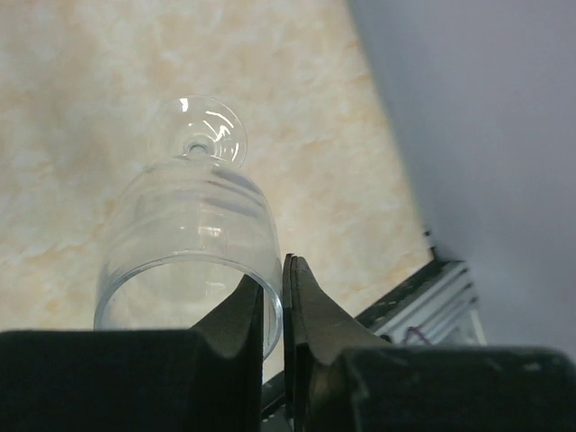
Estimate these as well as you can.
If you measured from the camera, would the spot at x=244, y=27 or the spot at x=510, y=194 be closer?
The spot at x=244, y=27.
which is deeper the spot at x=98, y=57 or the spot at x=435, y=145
The spot at x=435, y=145.
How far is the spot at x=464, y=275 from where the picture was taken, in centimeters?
69.9 centimeters.
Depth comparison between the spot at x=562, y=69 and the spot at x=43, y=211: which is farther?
The spot at x=562, y=69.
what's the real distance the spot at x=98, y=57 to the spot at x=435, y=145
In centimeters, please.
50.7 centimeters.
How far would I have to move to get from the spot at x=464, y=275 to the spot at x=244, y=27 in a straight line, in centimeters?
54.9 centimeters.
